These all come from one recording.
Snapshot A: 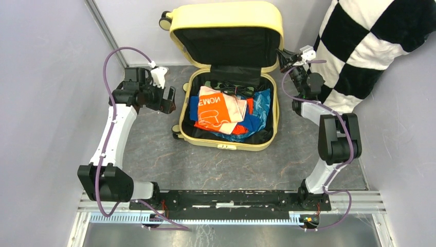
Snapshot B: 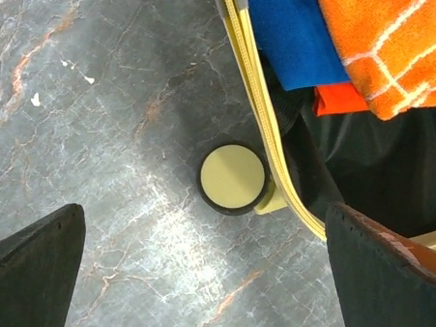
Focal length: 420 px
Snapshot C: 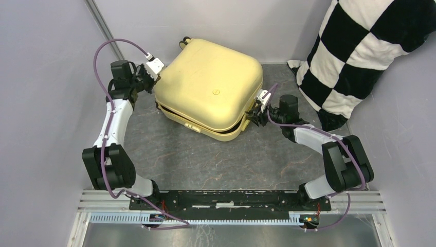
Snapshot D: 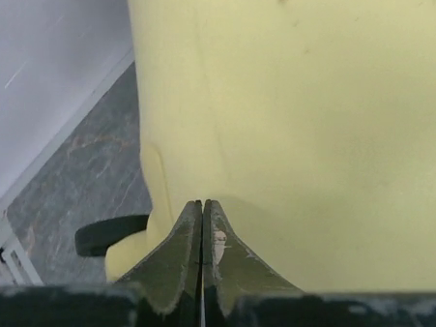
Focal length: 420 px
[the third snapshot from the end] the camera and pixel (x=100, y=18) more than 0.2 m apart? yes
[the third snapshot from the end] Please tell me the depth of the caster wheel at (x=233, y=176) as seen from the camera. 0.308 m
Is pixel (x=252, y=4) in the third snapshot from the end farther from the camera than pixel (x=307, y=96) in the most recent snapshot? yes
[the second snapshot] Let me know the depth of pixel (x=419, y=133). 0.335 m
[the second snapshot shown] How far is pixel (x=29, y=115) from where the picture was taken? 0.340 m
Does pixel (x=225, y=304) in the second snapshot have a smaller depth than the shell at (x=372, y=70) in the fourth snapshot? no
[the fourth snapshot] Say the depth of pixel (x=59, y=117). 0.508 m
